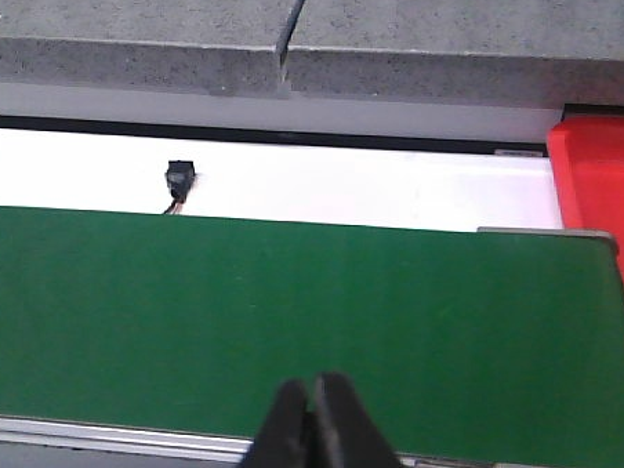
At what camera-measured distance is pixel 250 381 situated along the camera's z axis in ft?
1.083

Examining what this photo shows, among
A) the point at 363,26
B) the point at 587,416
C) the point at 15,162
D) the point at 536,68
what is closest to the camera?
the point at 587,416

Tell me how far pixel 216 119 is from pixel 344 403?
0.518 m

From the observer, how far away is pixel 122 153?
1.945 ft

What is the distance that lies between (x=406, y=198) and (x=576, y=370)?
0.233 meters

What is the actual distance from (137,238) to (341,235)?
123mm

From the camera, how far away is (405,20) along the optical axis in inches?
21.56

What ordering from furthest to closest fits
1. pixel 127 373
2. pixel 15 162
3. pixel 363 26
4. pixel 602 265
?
pixel 15 162
pixel 363 26
pixel 602 265
pixel 127 373

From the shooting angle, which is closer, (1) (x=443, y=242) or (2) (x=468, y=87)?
(1) (x=443, y=242)

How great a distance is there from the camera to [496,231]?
400 mm

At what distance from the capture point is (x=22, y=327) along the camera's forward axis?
14.22 inches

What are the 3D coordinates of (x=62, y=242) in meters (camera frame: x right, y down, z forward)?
(-0.150, 0.005, 0.409)

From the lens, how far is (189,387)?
1.078ft

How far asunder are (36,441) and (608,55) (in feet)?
1.457

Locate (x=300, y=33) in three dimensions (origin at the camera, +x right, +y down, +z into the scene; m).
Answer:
(-0.009, -0.157, 0.538)

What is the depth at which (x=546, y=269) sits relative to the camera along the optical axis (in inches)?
14.83

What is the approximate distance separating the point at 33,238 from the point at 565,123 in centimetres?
39.9

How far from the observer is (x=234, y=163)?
0.576 metres

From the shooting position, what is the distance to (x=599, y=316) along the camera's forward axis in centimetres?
35.1

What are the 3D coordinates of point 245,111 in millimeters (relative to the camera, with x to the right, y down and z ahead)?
(-57, -105, 584)

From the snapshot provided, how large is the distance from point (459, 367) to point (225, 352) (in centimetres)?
11.6

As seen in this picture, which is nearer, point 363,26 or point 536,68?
point 536,68

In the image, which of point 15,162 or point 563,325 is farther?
point 15,162
